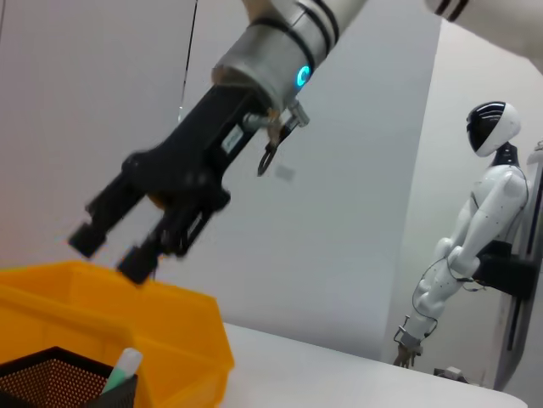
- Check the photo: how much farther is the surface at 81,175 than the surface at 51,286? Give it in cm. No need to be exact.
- 18 cm
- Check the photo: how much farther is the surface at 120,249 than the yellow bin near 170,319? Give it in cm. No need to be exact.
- 25 cm
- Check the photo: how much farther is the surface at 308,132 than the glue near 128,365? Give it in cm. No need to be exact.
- 53 cm
